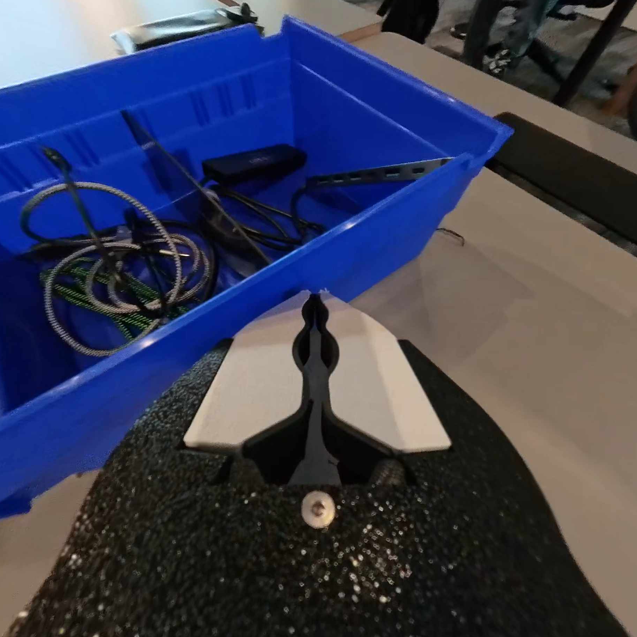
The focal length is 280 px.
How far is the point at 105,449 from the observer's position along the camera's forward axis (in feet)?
0.439

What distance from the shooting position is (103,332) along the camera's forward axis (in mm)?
197

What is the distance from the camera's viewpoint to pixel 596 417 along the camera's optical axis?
181mm

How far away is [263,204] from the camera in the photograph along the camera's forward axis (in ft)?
0.807

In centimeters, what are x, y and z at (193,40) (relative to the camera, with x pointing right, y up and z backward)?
(-8.9, 19.8, -19.6)

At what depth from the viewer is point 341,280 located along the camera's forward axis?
16.1 cm

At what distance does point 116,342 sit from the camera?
7.60 inches

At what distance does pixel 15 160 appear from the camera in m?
0.177

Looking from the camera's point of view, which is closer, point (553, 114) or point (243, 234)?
point (243, 234)

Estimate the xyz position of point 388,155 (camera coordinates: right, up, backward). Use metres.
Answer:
(0.052, 0.121, -0.207)

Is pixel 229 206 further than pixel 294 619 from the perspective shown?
Yes

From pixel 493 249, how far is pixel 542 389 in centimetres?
12.1

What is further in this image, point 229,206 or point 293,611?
point 229,206

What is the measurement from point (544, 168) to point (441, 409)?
356mm

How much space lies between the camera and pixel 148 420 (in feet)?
0.225

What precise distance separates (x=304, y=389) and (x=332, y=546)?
37 mm

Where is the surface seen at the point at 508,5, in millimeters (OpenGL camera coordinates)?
(1010, 1675, -1483)

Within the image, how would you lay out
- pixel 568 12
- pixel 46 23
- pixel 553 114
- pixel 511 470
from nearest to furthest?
pixel 511 470 < pixel 553 114 < pixel 46 23 < pixel 568 12

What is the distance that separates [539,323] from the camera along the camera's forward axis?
0.696 ft

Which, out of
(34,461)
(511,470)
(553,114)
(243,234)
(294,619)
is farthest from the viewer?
(553,114)

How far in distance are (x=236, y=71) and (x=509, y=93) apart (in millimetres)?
367

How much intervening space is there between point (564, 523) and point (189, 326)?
0.707 feet

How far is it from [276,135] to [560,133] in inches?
13.12
